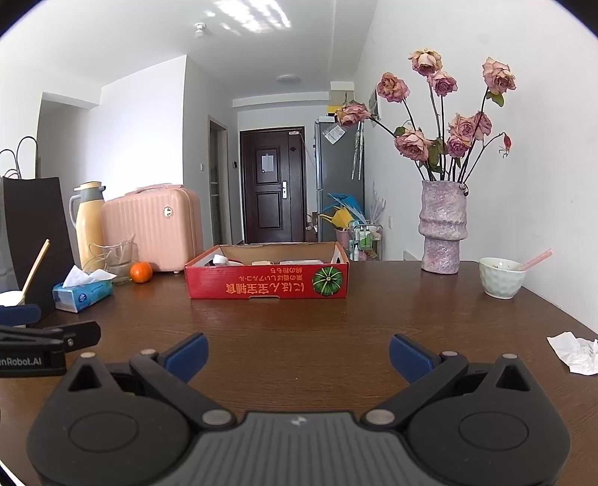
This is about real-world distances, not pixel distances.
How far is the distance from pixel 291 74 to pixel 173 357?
426.9cm

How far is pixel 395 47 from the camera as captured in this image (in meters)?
1.316

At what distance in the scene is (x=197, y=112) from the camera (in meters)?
2.893

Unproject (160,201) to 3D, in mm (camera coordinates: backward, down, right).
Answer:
(-673, -186, -376)

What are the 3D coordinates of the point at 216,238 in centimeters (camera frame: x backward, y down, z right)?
(-401.0, -47.7, -123.0)

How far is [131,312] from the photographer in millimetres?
488

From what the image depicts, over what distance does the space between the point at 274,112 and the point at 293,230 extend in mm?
2235

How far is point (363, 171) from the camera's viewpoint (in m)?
3.065

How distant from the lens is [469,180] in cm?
81.0

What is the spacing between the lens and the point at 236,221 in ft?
15.317

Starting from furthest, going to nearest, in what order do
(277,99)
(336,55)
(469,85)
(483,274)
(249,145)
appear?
(249,145), (277,99), (336,55), (469,85), (483,274)

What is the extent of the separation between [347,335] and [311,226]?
4.187 metres

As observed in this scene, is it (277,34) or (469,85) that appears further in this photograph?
(277,34)

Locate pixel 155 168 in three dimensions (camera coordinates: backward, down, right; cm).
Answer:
(-270.4, -116.0, -163.1)

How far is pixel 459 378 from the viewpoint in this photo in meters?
0.073

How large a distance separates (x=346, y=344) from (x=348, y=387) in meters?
0.093

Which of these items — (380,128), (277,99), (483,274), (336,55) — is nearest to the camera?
(483,274)

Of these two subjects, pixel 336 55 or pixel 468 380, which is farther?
pixel 336 55

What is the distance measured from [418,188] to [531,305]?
1.097 m

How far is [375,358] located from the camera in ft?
1.113

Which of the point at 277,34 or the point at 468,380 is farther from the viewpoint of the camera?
the point at 277,34

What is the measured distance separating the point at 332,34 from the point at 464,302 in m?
3.017

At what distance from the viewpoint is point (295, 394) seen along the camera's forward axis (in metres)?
0.279
